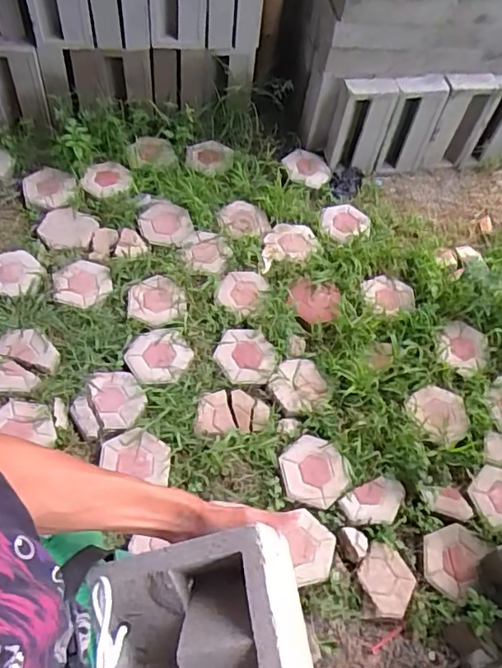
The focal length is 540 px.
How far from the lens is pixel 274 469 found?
1.541 m

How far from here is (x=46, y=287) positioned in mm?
1738

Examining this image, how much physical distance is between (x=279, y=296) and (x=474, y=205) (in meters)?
0.992

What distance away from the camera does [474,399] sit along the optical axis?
5.349 feet

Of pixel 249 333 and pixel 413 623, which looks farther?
pixel 249 333

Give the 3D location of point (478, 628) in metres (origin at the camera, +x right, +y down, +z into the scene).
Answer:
(0.562, 0.727, 1.309)

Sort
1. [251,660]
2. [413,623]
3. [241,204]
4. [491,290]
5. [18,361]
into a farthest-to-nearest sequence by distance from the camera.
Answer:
1. [241,204]
2. [491,290]
3. [18,361]
4. [413,623]
5. [251,660]

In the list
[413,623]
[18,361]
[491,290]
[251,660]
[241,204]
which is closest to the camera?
[251,660]

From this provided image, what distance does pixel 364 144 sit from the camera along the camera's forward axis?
86.70 inches

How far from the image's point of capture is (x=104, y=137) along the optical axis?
1885 mm

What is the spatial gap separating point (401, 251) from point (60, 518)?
169.7 centimetres

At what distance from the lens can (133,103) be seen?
1.924 metres

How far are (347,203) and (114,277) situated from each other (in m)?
0.940

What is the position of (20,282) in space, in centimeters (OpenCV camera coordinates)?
(-74.8, -16.5, 173.6)

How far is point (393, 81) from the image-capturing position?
1.955m

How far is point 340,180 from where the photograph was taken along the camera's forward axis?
212.4 cm

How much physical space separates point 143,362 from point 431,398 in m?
0.891

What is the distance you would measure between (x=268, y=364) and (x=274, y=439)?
0.815 feet

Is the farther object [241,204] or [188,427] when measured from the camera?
[241,204]

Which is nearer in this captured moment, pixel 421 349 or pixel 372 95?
pixel 421 349

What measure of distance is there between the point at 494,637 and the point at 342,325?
95.1 cm

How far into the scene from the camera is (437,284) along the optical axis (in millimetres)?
1839

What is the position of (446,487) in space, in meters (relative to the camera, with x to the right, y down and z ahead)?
(0.571, 0.449, 1.566)
